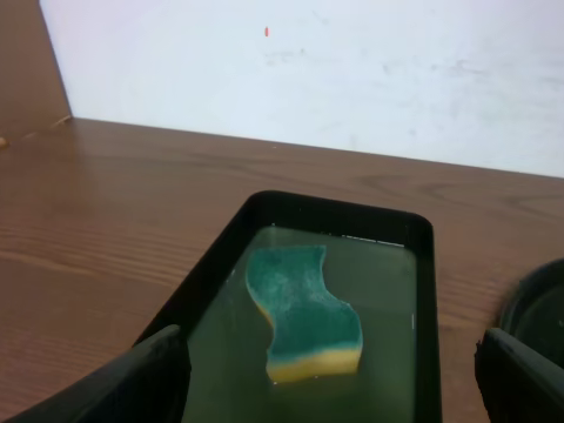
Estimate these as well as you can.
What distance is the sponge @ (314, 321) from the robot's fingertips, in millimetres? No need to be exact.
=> The gap is 180 millimetres.
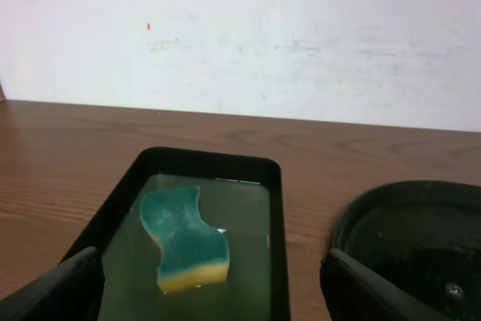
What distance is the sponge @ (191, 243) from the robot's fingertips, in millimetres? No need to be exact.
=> The gap is 181 millimetres.
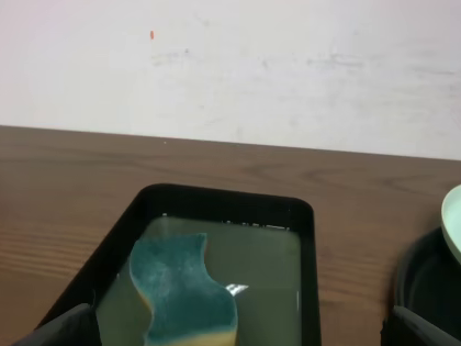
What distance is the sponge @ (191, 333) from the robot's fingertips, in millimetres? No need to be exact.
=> The gap is 167 millimetres.
